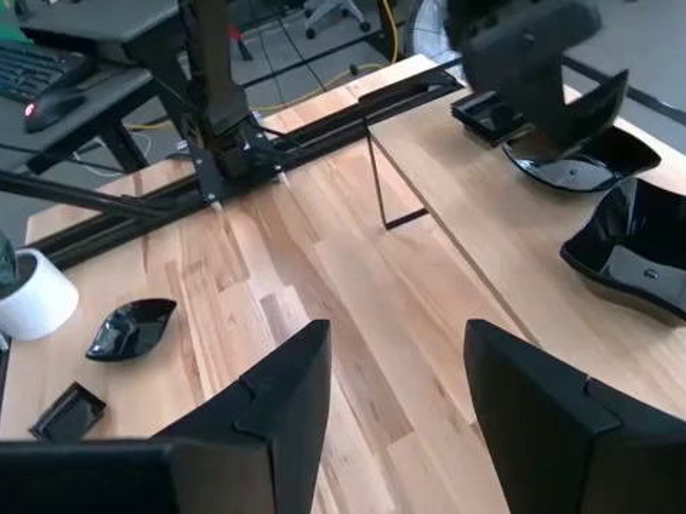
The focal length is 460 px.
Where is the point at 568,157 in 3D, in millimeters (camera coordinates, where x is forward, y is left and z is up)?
(364, -181, 80)

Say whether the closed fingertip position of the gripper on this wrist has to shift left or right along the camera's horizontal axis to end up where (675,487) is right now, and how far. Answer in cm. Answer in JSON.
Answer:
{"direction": "right", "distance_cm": 1.8}

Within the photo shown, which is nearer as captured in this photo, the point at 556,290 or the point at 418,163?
the point at 556,290

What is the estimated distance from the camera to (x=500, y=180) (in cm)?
38.6

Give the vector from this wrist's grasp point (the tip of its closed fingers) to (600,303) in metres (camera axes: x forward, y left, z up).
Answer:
(0.180, -0.151, -0.011)

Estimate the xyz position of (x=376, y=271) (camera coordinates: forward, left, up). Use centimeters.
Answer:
(55.1, -4.1, -1.8)

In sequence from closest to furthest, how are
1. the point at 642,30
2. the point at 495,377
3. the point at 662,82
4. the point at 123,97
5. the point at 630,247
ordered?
1. the point at 495,377
2. the point at 630,247
3. the point at 123,97
4. the point at 662,82
5. the point at 642,30

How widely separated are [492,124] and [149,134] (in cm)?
254.6

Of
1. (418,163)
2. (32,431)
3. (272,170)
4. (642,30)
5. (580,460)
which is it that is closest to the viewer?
(580,460)

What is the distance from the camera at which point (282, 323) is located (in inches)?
20.93

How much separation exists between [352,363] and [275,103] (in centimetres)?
242.7

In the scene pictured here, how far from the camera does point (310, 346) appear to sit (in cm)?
8.8

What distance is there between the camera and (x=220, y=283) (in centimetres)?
60.0

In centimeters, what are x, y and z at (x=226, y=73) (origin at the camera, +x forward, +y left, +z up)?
(56.7, 14.1, 22.4)

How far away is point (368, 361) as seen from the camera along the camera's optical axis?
47.2 cm

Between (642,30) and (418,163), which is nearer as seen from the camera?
(418,163)

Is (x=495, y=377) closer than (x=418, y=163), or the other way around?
(x=495, y=377)

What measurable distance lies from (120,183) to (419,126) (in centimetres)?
58.8

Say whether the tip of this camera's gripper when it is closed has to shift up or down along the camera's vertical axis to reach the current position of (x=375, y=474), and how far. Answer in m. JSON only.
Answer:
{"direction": "down", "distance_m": 0.170}

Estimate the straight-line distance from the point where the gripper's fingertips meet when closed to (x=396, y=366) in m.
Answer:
0.36

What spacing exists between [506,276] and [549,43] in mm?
172

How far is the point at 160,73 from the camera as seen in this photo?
1001 mm

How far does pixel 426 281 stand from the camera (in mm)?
521

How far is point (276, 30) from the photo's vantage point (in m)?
3.39

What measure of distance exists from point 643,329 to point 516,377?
24.8cm

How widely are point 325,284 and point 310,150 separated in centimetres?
27.0

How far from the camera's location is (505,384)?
8.1 cm
